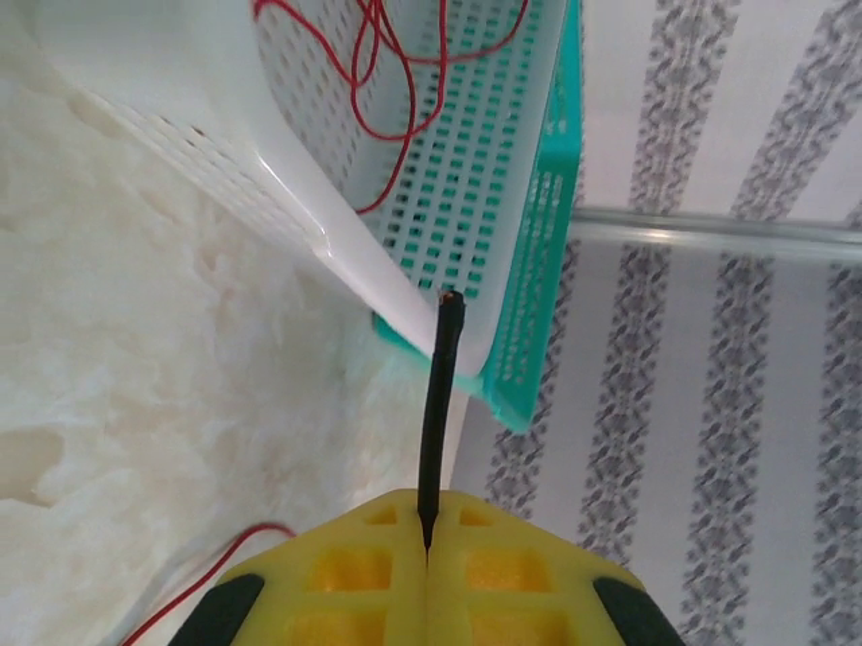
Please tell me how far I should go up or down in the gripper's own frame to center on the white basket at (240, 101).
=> Up by 67 mm.
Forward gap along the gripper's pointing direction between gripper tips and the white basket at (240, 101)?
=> 33 mm.
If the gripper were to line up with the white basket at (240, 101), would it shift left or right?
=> Left.
